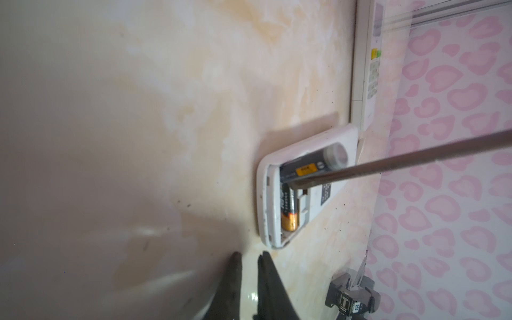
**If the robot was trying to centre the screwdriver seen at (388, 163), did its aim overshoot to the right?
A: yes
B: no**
B

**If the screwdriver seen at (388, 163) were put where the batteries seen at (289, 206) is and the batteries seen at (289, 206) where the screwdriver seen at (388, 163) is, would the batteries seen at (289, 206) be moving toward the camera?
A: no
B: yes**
B

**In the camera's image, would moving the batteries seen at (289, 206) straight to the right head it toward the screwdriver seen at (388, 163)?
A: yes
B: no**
A

